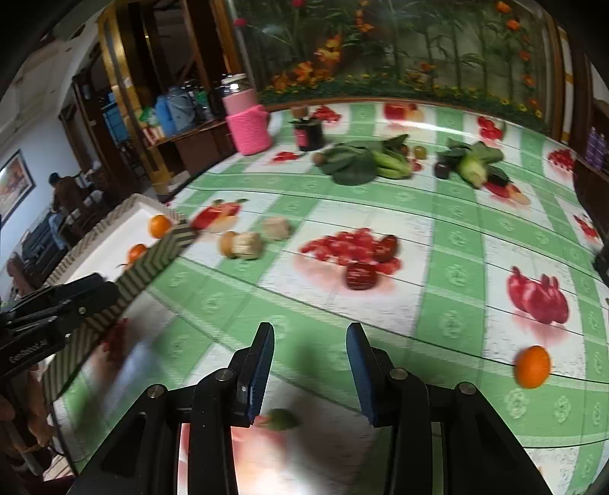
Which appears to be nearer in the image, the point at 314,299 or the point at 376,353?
the point at 376,353

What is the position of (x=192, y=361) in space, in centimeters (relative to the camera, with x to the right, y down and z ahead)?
(-9.2, 7.2, 16.3)

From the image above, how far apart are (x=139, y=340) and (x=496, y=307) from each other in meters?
0.33

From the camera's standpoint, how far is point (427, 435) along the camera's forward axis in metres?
0.05

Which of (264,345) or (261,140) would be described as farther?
(261,140)

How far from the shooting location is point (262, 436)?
0.390 feet

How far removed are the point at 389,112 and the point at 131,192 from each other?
3868 millimetres

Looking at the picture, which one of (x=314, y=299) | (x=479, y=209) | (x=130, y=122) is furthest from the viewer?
(x=130, y=122)

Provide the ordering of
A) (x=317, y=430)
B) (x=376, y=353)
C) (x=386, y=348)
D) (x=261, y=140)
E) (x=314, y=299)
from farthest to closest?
(x=261, y=140) → (x=314, y=299) → (x=386, y=348) → (x=317, y=430) → (x=376, y=353)

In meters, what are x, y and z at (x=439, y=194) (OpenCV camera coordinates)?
(0.169, -0.097, 0.254)

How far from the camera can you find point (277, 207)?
28.8 centimetres

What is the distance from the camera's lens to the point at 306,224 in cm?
25.4

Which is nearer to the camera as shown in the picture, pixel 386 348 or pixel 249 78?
pixel 386 348

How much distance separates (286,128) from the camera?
0.53m

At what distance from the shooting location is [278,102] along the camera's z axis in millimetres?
1112

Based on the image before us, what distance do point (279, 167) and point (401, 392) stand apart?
38.9 cm

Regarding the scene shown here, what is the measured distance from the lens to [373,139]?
0.41 metres

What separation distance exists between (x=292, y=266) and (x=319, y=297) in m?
0.04

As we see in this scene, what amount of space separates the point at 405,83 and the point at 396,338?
4.139ft

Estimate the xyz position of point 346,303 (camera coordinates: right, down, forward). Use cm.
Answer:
(3.1, 2.5, 17.9)

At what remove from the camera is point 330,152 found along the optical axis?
32.6 cm

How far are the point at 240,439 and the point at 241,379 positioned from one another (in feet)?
0.28

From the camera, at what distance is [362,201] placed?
0.867 ft
